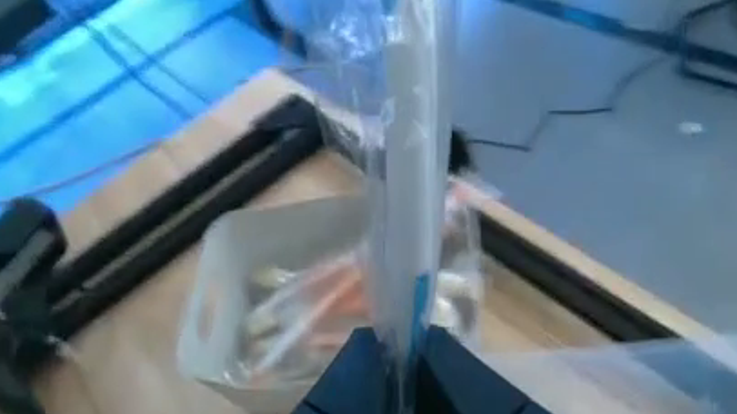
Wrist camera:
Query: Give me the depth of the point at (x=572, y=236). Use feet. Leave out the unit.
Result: 4.8
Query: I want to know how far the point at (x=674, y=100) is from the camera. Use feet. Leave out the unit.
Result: 5.5
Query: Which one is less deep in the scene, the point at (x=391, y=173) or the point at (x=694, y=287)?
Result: point at (x=391, y=173)
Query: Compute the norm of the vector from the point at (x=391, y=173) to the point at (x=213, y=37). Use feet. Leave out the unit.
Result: 8.7
